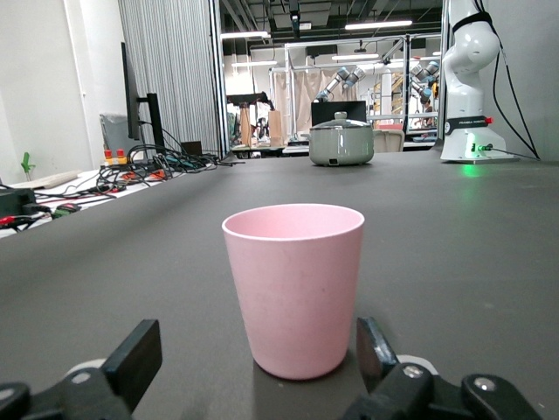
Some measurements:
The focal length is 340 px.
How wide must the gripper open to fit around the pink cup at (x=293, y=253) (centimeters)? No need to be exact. approx. 6 cm
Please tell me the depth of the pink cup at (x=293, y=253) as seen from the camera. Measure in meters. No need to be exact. approx. 0.15 m
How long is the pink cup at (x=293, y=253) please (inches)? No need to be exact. approx. 4 in
